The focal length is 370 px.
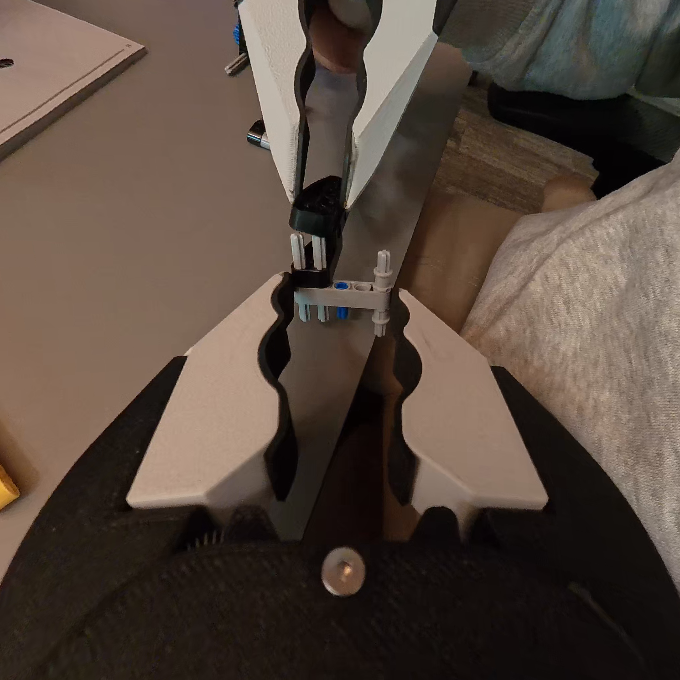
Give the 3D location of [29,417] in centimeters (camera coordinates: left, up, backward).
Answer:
(10.3, -2.5, -12.6)

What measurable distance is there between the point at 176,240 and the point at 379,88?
0.361ft

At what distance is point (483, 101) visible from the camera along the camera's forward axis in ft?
5.533

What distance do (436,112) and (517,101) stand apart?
7.7 cm

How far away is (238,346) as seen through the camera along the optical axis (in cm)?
9.9

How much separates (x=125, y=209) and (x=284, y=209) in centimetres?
7.5

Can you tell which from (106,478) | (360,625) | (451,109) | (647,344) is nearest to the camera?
(360,625)

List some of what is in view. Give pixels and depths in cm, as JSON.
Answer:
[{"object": "black beam", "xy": [318, 207], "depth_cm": 12.9}, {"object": "light grey beam", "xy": [340, 294], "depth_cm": 14.3}]

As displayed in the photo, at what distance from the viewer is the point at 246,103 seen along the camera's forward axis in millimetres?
229

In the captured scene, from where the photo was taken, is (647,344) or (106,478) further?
(647,344)

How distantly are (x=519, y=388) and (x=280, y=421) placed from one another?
0.055m

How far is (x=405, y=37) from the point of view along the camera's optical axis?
0.117 m

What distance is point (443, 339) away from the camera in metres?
0.101

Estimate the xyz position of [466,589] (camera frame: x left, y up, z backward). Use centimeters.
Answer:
(-1.7, -3.3, -5.0)

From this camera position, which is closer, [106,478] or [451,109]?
[106,478]

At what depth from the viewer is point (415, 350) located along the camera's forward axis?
0.098 m

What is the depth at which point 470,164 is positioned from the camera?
1.461m

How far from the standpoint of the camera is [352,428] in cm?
15.0
